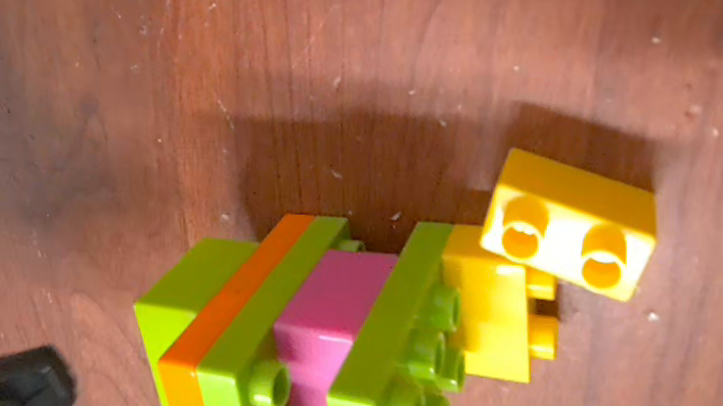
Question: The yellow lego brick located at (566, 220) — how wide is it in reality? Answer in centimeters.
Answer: About 2.2cm.

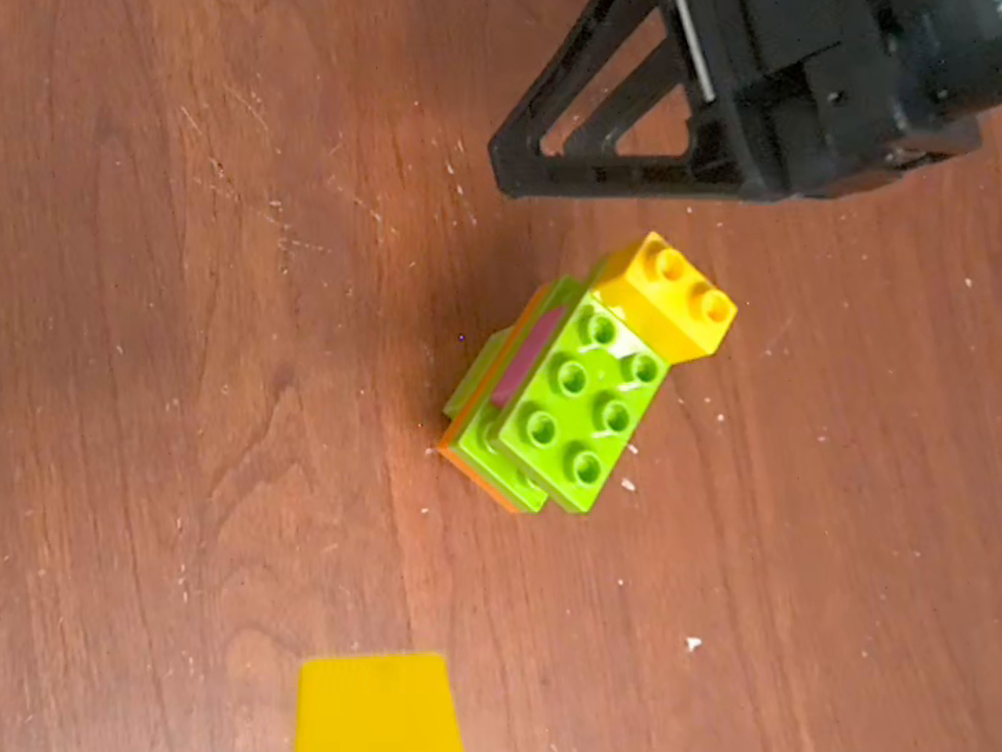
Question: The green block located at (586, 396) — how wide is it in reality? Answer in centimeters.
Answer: About 3.5cm.

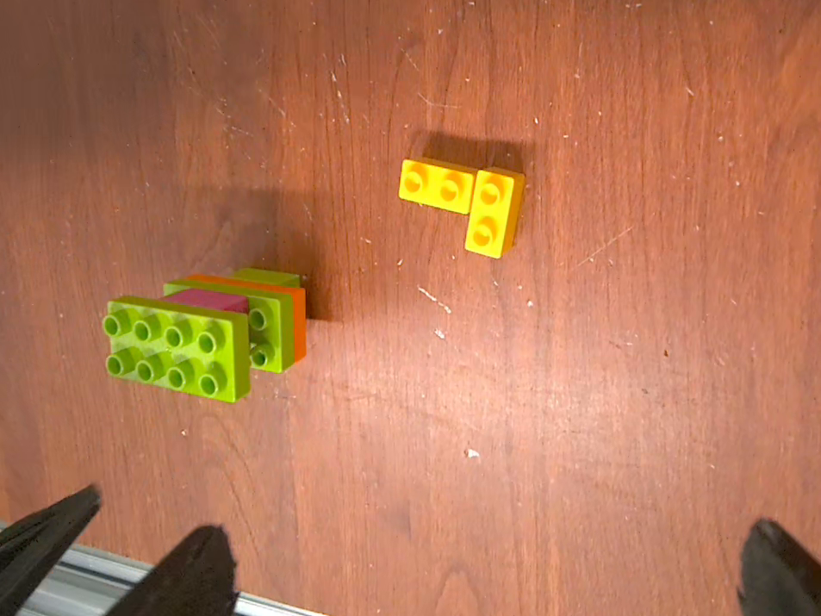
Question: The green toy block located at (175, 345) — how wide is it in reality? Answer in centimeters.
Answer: About 3.7cm.

